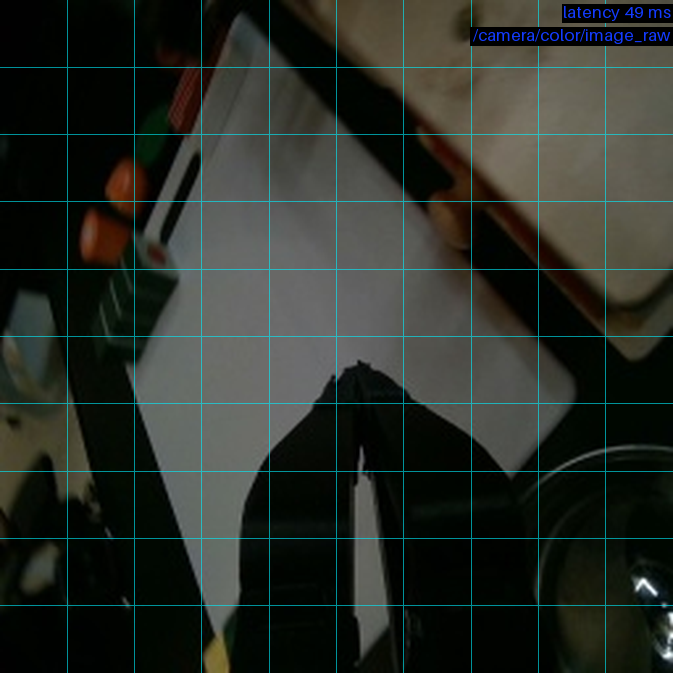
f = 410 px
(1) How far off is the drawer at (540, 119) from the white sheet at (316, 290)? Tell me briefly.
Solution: Somewhere around 0.206 m.
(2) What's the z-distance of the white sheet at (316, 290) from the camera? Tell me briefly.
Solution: 0.311 m, roughly.
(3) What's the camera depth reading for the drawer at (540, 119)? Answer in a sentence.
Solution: It's about 0.120 m away.
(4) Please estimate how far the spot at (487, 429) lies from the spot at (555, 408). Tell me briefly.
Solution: Estimated: 0.035 m.
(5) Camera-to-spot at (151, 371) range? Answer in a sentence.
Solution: Its depth is about 0.432 m.
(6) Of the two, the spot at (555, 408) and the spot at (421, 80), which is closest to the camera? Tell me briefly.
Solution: Looks like the spot at (421, 80).
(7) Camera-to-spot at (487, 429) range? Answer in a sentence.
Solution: I'd say 0.225 m.
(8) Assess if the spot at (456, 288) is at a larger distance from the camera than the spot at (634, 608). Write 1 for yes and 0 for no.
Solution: 1
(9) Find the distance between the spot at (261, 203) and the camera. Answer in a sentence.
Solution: That's 0.359 m.
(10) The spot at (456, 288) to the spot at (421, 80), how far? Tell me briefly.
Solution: Around 0.117 m, point to point.
